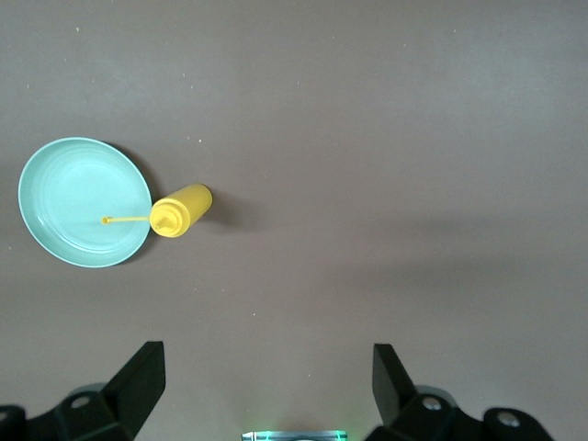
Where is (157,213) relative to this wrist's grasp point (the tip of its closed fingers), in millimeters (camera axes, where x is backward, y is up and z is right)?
(-243, 69, -148)

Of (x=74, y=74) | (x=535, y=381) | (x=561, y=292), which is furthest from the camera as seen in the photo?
(x=535, y=381)

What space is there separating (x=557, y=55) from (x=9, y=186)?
84.6cm

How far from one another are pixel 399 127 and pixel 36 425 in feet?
1.73

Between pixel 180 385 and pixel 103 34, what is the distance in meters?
0.58

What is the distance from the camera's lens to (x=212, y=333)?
609 millimetres

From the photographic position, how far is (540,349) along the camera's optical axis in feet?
2.04

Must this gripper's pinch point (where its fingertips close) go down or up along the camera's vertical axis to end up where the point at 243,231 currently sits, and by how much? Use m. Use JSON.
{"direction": "up", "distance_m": 0.045}

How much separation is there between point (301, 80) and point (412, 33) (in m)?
0.17

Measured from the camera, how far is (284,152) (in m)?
0.54

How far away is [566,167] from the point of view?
548 millimetres

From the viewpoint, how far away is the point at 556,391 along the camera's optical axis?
0.64m

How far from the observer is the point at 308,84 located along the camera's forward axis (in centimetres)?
51.7

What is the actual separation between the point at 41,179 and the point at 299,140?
39.5 cm

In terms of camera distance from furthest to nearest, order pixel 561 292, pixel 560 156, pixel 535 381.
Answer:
pixel 535 381 > pixel 561 292 > pixel 560 156

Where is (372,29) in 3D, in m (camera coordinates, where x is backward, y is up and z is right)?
(-0.501, 0.273, 0.108)

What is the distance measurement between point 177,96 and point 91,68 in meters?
0.13

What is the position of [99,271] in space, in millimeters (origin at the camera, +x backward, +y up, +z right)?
(-582, -81, -324)

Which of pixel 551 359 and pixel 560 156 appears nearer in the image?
pixel 560 156

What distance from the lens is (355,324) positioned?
607 millimetres

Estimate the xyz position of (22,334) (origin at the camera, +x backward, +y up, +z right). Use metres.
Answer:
(-0.607, -0.195, -0.472)

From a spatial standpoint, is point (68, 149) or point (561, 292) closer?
point (68, 149)

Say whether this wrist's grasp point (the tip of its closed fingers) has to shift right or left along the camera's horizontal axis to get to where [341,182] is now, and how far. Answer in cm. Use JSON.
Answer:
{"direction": "right", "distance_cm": 8.0}

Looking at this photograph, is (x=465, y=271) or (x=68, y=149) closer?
(x=68, y=149)

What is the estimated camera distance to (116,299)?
23.34 inches

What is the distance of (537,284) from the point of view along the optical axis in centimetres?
59.3

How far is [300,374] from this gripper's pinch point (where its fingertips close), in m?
0.51
